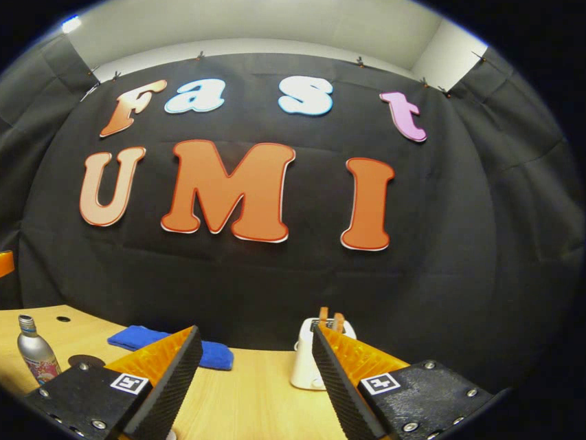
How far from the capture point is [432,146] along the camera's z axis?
0.728 meters

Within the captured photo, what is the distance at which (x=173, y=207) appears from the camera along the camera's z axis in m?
0.565

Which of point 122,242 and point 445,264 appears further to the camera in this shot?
point 445,264

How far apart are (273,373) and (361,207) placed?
0.578 metres

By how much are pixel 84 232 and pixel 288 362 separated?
83.3 cm

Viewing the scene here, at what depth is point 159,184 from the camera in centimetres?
57.2

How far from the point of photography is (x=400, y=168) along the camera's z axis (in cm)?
68.7

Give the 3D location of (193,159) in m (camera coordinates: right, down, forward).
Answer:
(-0.291, -0.213, 0.590)

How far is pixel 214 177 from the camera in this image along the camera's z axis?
590 mm

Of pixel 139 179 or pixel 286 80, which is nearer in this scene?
pixel 139 179

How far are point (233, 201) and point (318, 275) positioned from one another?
335 mm

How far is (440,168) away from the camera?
0.706 metres

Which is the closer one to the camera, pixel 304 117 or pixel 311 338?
pixel 311 338

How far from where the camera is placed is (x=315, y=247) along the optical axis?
0.613m

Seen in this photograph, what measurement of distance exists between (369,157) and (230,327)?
0.737 m

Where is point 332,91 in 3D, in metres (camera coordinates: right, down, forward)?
(0.167, -0.541, 0.683)

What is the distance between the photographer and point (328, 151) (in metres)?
0.646
